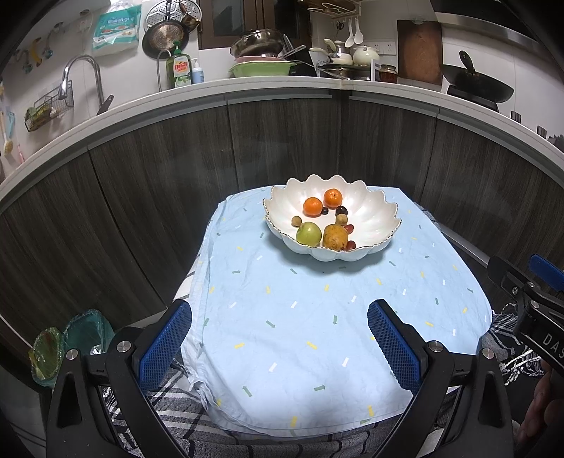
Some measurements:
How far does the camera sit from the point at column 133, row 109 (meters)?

0.359m

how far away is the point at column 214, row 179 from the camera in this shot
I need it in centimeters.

60.8cm

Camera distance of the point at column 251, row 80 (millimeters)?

473mm

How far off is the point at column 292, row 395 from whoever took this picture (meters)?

0.213m

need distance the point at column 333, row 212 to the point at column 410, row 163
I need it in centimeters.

33.3cm

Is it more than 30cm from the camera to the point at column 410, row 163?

yes

